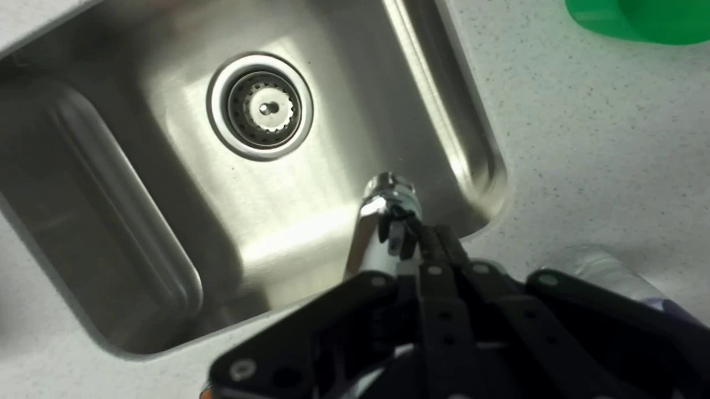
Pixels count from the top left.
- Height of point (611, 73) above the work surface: 0 cm
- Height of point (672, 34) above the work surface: 7 cm
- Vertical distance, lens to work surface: 30 cm
